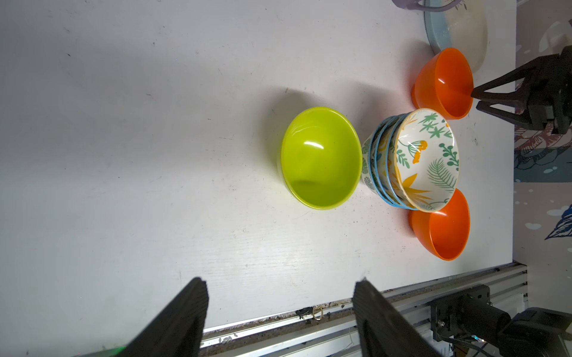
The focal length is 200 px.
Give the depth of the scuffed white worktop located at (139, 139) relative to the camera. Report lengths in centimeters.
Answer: 20.7 centimetres.
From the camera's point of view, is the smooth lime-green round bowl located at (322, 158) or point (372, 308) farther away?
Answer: The smooth lime-green round bowl located at (322, 158).
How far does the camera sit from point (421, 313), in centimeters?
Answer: 37.7 centimetres.
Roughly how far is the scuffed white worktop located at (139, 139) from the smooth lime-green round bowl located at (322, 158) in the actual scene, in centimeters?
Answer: 21.4 centimetres.
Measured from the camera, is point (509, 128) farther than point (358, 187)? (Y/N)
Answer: Y.
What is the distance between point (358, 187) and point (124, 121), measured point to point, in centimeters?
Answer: 31.3 centimetres.
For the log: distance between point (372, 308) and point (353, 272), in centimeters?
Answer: 26.6 centimetres.
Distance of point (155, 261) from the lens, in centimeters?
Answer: 21.2 centimetres.
